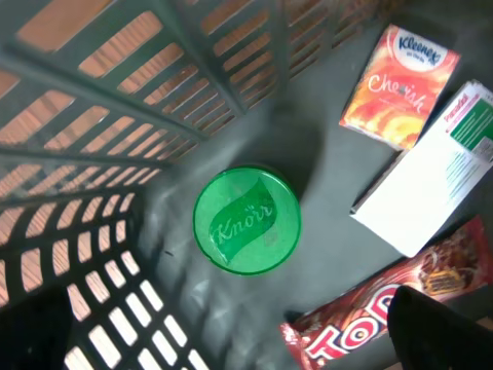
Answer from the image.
Should a hand pushing the barcode toward the gripper rest on its left side, camera's view? Format: JSON
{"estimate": "no"}
Which direction, left or right, should a viewer glance to move from the barcode over to the orange packet located at x=411, y=66 in this picture? Format: JSON
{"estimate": "left"}
If detections are sorted by top-left-origin y in descending order, which comes first, the barcode or the orange packet located at x=411, y=66? Format: JSON
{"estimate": "the barcode"}
